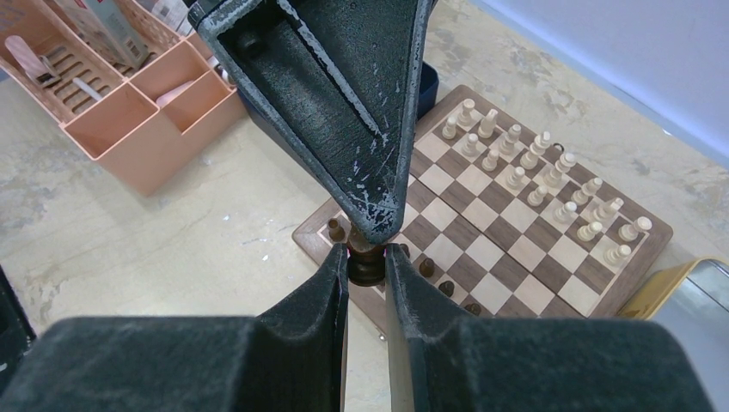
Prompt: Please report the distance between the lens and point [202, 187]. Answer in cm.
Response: 45.5cm.

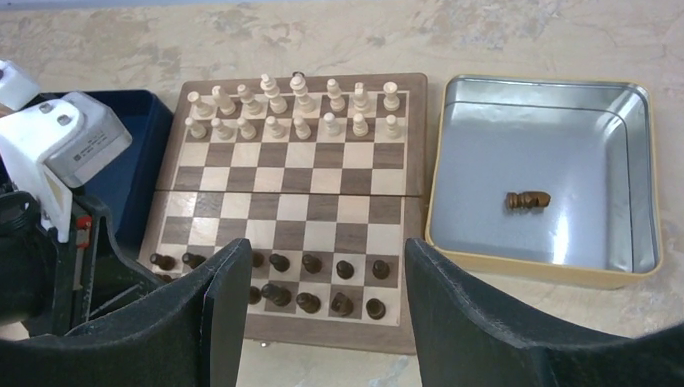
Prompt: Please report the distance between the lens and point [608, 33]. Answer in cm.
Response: 48.2cm.

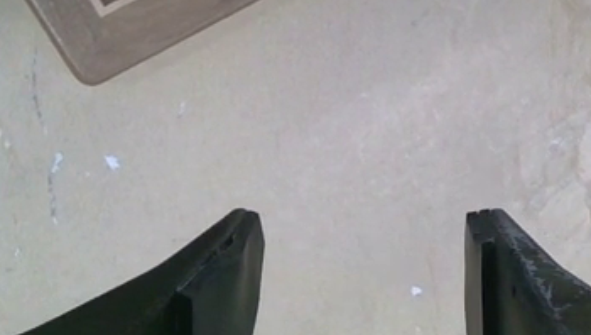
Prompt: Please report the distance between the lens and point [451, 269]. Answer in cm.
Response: 38.6cm.

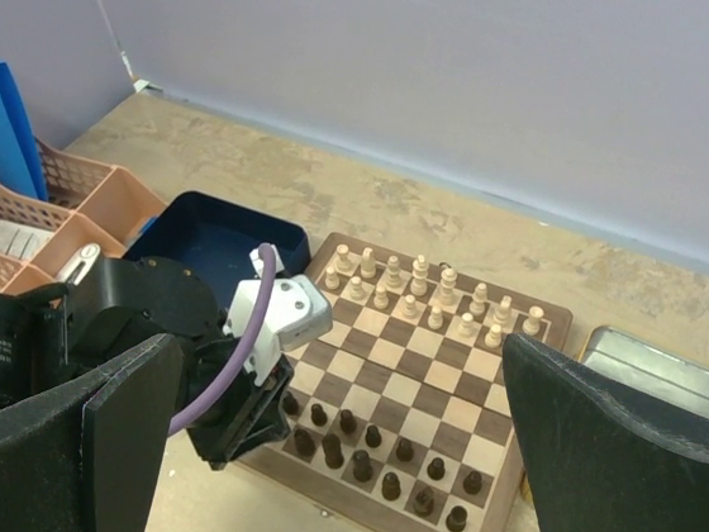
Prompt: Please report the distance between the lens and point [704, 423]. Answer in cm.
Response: 8.6cm.

